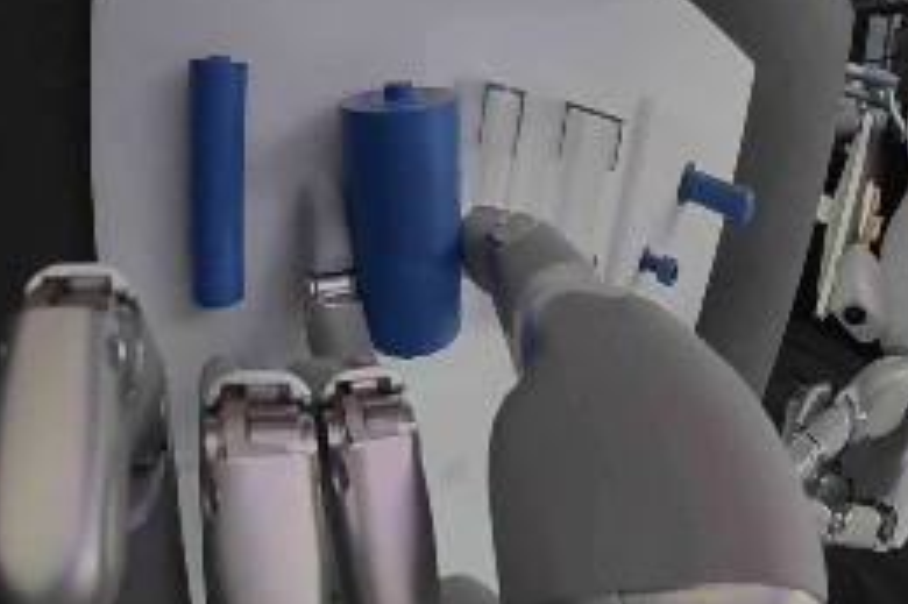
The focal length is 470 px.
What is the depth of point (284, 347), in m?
0.145
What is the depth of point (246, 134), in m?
0.118
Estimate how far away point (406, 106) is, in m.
0.112
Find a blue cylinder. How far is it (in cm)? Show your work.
Pixel: (399, 214)
Opposite edges: (347, 221), (459, 221)
Apparent span = 459 - 347 = 112 px
Real span: about 3.1 cm
Depth = focal length * real span / apparent span = 470 * 3.1 / 112 = 13.0 cm
